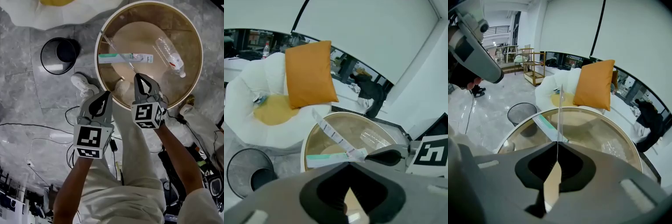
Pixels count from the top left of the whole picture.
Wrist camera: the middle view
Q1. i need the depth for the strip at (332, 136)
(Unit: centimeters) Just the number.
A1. 24.2

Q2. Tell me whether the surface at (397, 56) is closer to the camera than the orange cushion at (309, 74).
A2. no

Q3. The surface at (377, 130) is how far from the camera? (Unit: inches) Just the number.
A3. 22.8

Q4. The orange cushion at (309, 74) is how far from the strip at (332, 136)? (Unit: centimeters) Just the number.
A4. 53.4

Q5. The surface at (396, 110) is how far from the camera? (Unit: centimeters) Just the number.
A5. 146.2

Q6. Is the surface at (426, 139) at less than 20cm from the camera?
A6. yes

